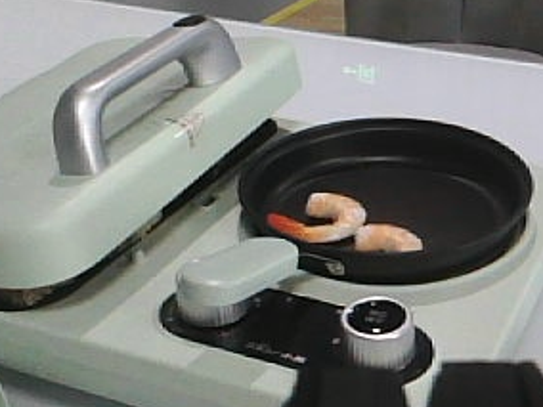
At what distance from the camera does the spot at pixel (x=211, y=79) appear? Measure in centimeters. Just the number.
54.7
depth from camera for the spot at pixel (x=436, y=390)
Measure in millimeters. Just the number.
103
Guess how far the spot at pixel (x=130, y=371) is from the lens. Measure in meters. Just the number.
0.439
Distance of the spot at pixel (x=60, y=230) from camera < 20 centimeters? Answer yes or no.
no
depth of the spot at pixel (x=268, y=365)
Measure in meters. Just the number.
0.416
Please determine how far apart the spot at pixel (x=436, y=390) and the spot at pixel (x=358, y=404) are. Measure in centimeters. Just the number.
1.0
